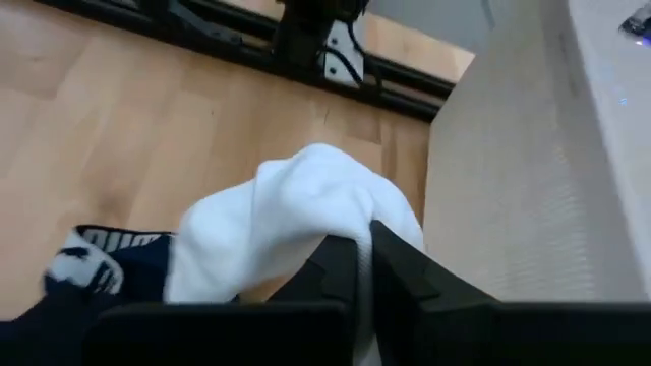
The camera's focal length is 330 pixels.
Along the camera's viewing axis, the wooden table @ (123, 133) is 28.8 cm out.
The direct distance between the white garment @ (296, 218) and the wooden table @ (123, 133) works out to 25.8 cm.
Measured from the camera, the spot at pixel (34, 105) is 27.3 cm away.
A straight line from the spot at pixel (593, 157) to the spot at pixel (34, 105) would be 39.3 cm long.
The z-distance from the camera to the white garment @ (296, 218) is 10.3 cm.
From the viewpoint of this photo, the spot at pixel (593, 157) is 15.1 cm away.
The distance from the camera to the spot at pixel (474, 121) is 28.8 cm.
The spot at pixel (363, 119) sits 39.3 cm from the camera.
